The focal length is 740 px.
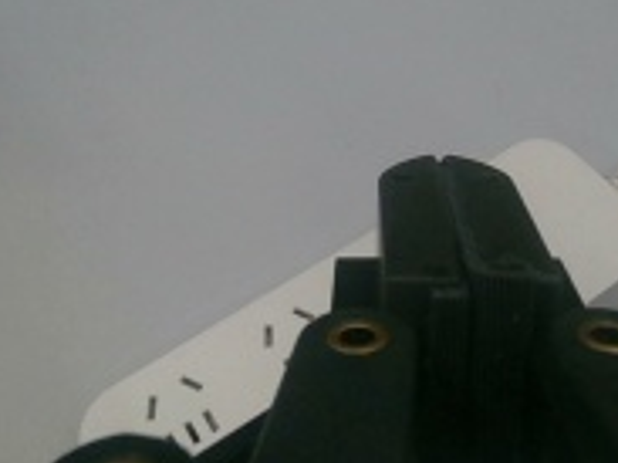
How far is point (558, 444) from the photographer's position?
6.7 cm

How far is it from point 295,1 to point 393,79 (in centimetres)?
7.7

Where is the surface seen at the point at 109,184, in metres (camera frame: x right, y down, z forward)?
(-0.086, -0.021, 0.327)

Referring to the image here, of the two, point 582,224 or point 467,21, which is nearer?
point 582,224

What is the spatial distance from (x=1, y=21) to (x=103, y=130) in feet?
0.34

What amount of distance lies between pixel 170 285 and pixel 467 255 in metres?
0.23

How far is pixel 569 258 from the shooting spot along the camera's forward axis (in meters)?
0.25

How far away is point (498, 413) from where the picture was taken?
0.253ft

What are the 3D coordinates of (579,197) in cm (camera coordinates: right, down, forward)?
(10.1, -1.3, 26.7)

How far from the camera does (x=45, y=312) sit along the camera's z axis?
11.59 inches

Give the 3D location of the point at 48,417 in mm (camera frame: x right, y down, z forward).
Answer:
(-91, 65, 272)

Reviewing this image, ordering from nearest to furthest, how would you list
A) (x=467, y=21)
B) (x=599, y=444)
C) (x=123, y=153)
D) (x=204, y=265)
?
(x=599, y=444) → (x=204, y=265) → (x=123, y=153) → (x=467, y=21)

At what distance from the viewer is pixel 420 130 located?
331 mm

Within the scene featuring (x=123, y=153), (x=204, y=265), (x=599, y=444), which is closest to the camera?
(x=599, y=444)

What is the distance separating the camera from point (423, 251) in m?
0.08

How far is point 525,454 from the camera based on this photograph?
0.254 feet

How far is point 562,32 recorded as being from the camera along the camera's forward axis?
35.9cm

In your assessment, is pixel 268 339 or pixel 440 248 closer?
pixel 440 248

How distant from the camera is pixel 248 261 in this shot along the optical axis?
30.0 centimetres

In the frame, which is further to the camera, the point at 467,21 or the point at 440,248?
the point at 467,21

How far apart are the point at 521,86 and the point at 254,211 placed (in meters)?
0.14

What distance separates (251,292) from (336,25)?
157 mm
